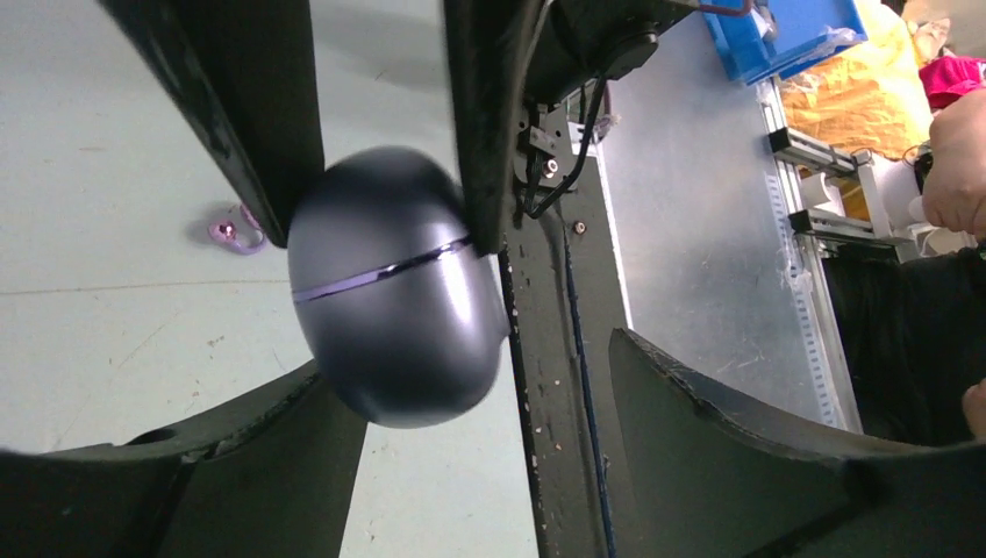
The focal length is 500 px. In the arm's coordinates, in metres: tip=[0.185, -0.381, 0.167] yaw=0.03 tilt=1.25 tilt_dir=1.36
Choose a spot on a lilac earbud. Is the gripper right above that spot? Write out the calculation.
Lilac earbud: pixel (220, 229)
Spot straight below the gripper: (329, 387)
Error right in the picture ≈ -0.065 m
Error up in the picture ≈ 0.076 m
Picture right, in the arm's axes = (cos(yaw), sin(yaw)) = (cos(0.03), sin(0.03)) = (1.000, 0.030)
Picture up, in the arm's axes = (-sin(yaw), cos(yaw)) = (-0.030, 1.000)
Move = error right · picture right + error up · picture up = -0.065 · (1.000, 0.030) + 0.076 · (-0.030, 1.000) = (-0.067, 0.074) m
Goal = tip + move = (0.185, -0.381) + (-0.067, 0.074) = (0.118, -0.307) m
Length of the move = √((-0.067)² + 0.074²) = 0.100 m
Lined up (within 0.02 m)? 0.100 ≥ 0.02, so no
